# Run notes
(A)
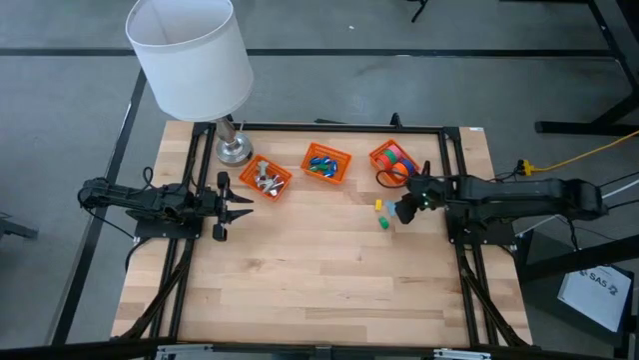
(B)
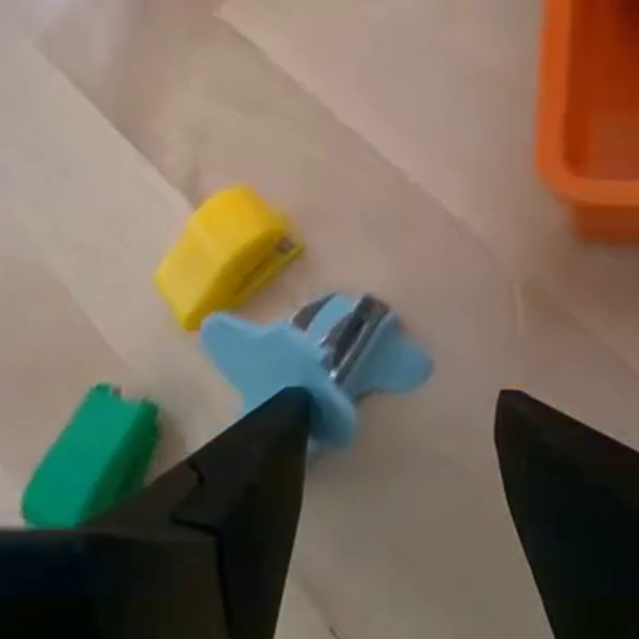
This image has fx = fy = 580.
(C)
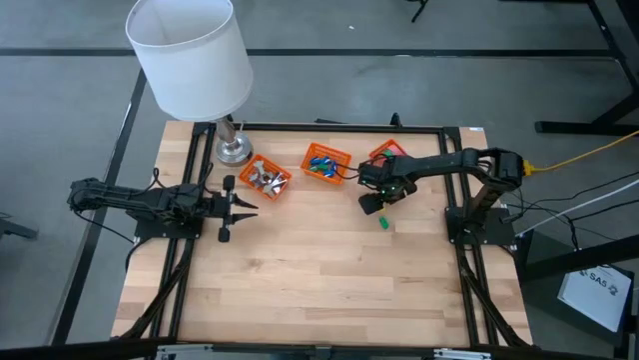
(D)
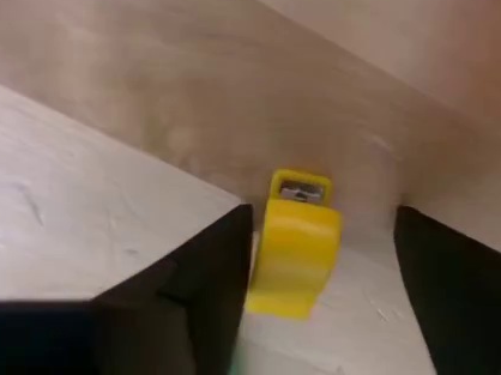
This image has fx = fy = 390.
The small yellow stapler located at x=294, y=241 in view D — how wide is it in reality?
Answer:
1.8 cm.
